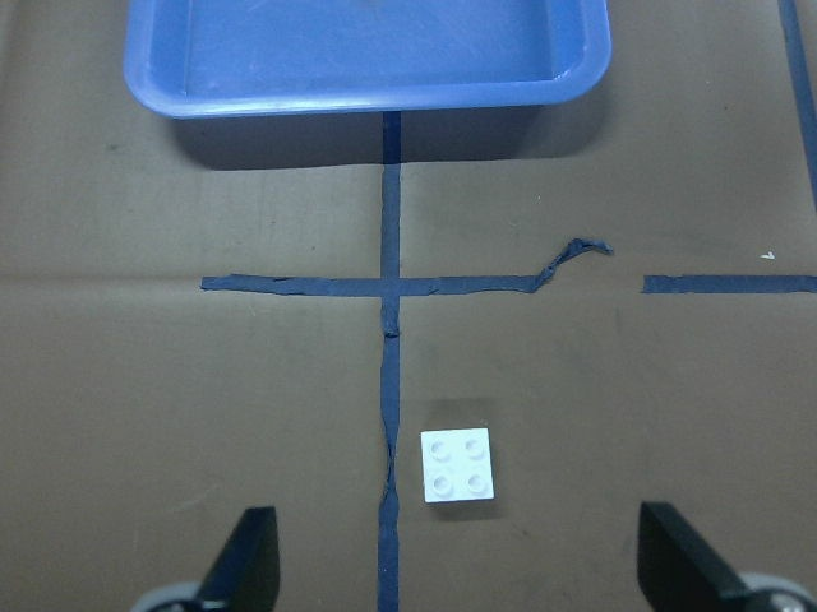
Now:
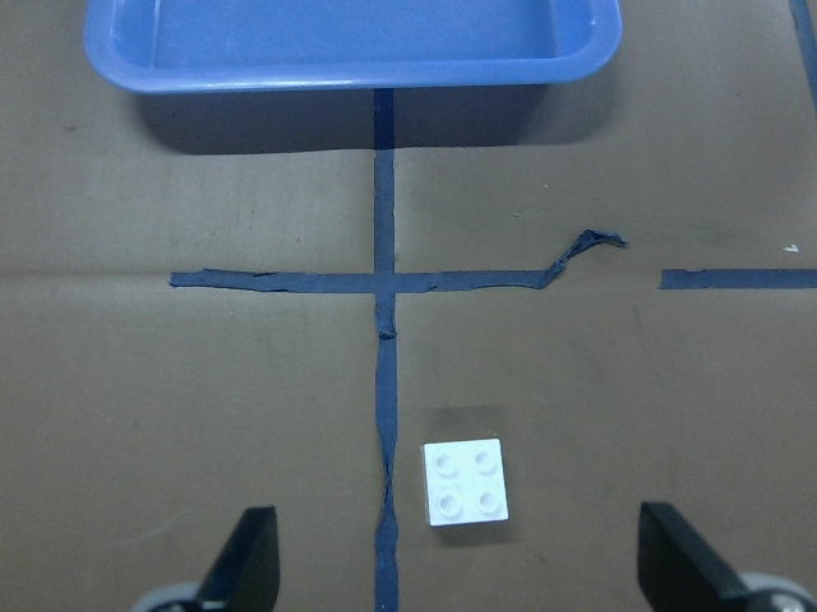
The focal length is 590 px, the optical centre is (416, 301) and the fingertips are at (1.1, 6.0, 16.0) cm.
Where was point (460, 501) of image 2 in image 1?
[451, 481]
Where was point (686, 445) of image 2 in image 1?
[660, 436]
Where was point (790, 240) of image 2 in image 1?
[768, 248]
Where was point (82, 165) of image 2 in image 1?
[123, 179]
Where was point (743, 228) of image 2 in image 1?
[723, 237]
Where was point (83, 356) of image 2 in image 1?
[127, 351]
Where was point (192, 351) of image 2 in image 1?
[220, 347]
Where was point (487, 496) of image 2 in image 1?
[475, 478]
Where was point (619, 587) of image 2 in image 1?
[595, 559]
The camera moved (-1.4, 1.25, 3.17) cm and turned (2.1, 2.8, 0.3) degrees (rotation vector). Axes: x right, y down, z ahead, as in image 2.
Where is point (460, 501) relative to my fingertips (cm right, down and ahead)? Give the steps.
Same point in image 1: (451, 481)
Lens distortion: small
Corrected for the turn = (451, 481) rotated by (-2.1, -2.8, -0.3) degrees = (423, 504)
Shift in x = 423 - 460 = -37 px
Pixels from centre = 423 - 416 = 7 px
Depth = (focal length × move right - pixels from centre × move ahead) / shift = (590 × (-1.4) - 7 × 3.17) / (-37) = (-826 - 22.19) / (-37) = -848.19 / (-37) = 22.9 cm
Right of the camera = (x - centre x) × depth / focal length = (460 - 416) × 22.9 / 590 = 1.7 cm
Down from the camera = (y - centre y) × depth / focal length = (501 - 301) × 22.9 / 590 = 7.8 cm
From the fingertips = (right, down, depth) - fingertips = (1.7, 7.8, 22.9) - (1.1, 6.0, 16.0) = (0.6, 1.8, 6.9) cm
Would the fingertips close on that exact spot? no
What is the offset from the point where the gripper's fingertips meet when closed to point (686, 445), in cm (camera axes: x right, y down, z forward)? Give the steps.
Same point in image 1: (660, 436)
Lens distortion: small
Corrected for the turn = (660, 436) rotated by (-2.1, -2.8, -0.3) degrees = (630, 455)
Shift in x = 630 - 686 = -56 px
Pixels from centre = 630 - 416 = 214 px
Depth = (focal length × move right - pixels from centre × move ahead) / shift = (590 × (-1.4) - 214 × 3.17) / (-56) = (-826 - 678.38) / (-56) = -1504.38 / (-56) = 26.9 cm
Right of the camera = (x - centre x) × depth / focal length = (686 - 416) × 26.9 / 590 = 12.3 cm
Down from the camera = (y - centre y) × depth / focal length = (445 - 301) × 26.9 / 590 = 6.6 cm
From the fingertips = (right, down, depth) - fingertips = (12.3, 6.6, 26.9) - (1.1, 6.0, 16.0) = (11.2, 0.6, 10.9) cm
Would the fingertips close on that exact spot? no
